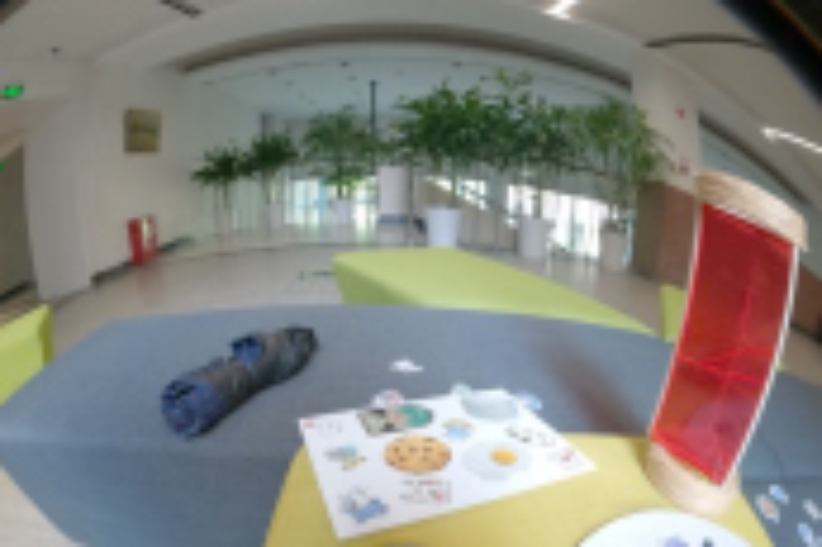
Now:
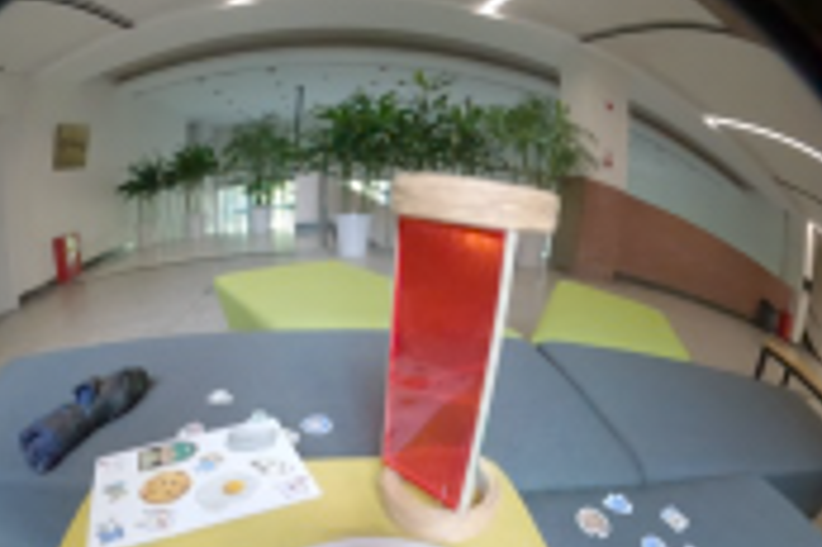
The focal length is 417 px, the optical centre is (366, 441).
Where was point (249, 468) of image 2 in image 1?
[508, 438]
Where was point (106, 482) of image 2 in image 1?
[327, 447]
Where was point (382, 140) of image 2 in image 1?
[471, 135]
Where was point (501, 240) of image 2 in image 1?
[790, 250]
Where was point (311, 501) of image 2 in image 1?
[591, 474]
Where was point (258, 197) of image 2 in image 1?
[339, 188]
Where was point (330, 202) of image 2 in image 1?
[417, 195]
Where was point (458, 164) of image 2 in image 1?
[544, 163]
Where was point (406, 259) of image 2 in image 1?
[712, 243]
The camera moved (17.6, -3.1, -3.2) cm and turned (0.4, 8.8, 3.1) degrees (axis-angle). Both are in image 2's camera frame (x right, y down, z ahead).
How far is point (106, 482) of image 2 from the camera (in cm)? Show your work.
Match in image 1: (327, 447)
Lens distortion: too large to triangulate
Depth ≈ 35.1 cm
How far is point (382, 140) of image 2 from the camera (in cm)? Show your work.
Match in image 1: (471, 135)
Lens distortion: too large to triangulate
Depth ≈ 298.8 cm
